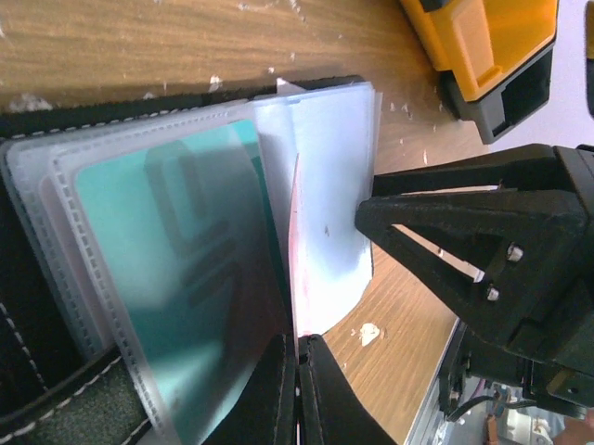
For the point at column 199, row 18 versus the point at column 375, row 391, closer to the camera is the point at column 199, row 18.
The point at column 280, row 376 sits three inches from the camera.
Of the point at column 572, row 157 and the point at column 201, row 383, the one farther from the camera is the point at column 572, row 157.
Of the two, the point at column 87, row 145 and the point at column 407, row 149, the farther is the point at column 407, row 149.
